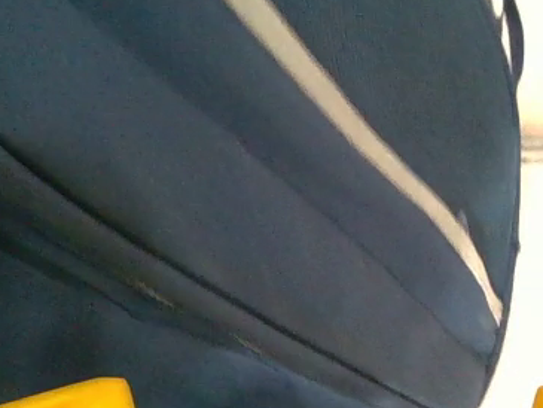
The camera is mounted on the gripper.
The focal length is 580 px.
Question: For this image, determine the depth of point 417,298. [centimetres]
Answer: 17.0 centimetres

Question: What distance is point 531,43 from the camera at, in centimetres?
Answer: 64.4 centimetres

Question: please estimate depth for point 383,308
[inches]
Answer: 6.2 inches

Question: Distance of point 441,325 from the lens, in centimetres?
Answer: 18.1 centimetres

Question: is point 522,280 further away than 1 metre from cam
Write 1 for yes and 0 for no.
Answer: 0

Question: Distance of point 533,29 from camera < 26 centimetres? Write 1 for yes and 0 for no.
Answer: 0

